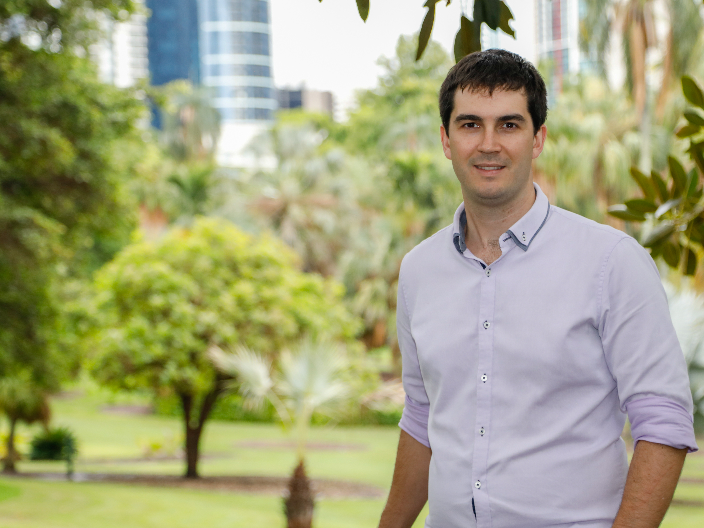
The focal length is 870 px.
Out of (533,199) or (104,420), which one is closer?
(533,199)

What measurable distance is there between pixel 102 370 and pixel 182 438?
37.6ft

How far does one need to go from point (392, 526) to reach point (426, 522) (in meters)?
0.11

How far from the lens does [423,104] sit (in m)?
31.6

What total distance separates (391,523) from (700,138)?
738cm

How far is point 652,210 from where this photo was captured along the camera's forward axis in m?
3.17

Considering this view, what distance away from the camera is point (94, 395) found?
3444 cm

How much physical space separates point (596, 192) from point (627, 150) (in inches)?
57.0

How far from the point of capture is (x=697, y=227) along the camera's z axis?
123 inches

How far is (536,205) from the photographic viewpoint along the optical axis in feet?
6.09

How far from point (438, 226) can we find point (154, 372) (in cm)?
1159

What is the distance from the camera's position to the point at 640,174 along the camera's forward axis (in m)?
3.16

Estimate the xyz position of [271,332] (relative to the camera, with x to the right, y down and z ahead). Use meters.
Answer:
(-1.57, 1.33, 17.01)

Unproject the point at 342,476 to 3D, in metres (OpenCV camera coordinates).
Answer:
(-0.21, 4.96, 20.48)

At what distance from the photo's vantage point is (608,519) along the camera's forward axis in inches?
67.5

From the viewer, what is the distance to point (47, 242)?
39.9 ft

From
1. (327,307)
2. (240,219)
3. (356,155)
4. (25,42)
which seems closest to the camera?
(25,42)

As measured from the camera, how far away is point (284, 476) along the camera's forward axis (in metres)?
20.4

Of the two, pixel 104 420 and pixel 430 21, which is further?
pixel 104 420

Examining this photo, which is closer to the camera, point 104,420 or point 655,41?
point 655,41

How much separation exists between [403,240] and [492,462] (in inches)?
987

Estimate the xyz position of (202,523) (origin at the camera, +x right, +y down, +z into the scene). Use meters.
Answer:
(-2.35, 4.08, 13.86)

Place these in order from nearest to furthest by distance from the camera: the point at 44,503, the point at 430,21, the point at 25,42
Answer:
the point at 430,21 → the point at 25,42 → the point at 44,503
